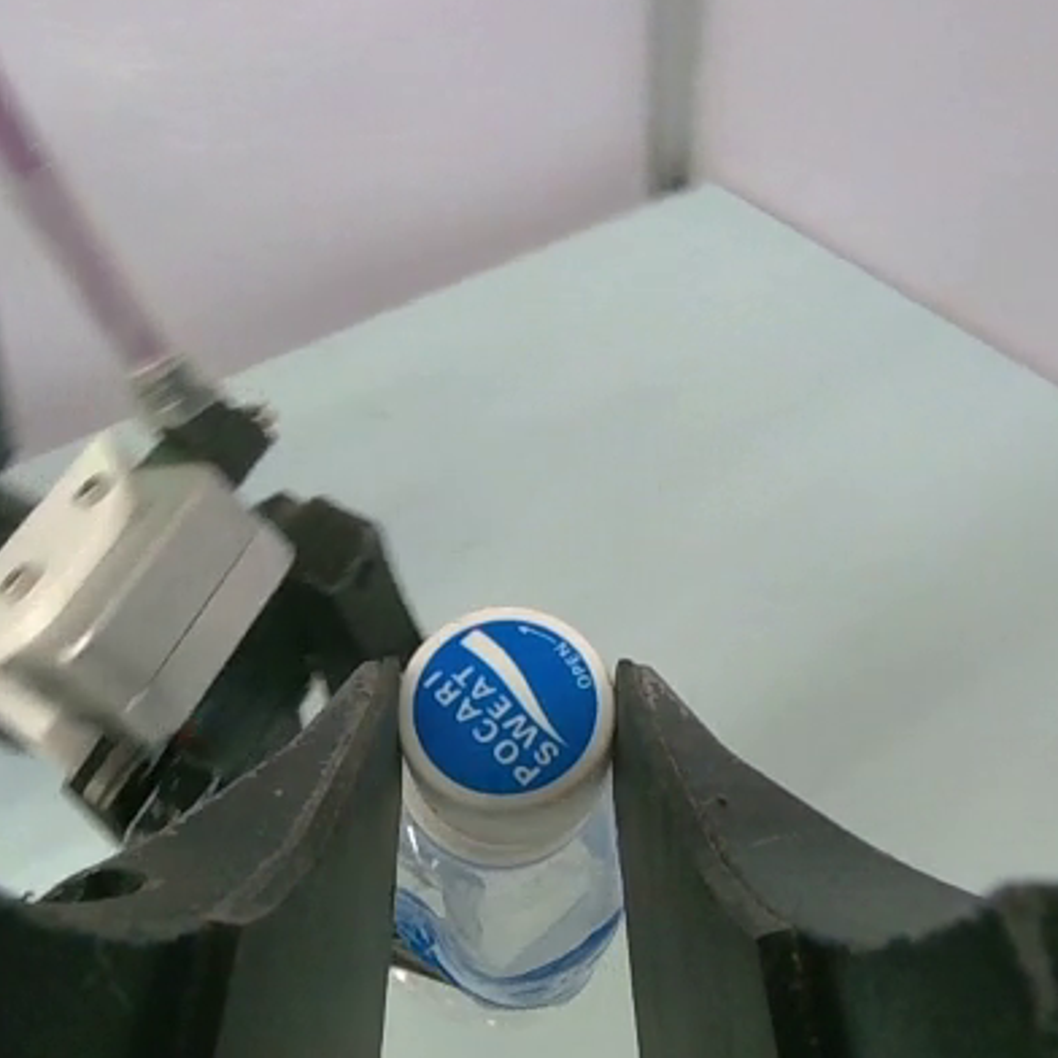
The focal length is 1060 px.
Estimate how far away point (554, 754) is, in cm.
13.2
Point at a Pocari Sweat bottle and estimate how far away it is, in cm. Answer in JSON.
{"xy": [508, 856], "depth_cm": 14.7}
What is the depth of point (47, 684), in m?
0.172
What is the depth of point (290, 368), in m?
0.748
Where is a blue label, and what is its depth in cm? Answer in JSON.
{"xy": [508, 697], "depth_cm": 13.4}
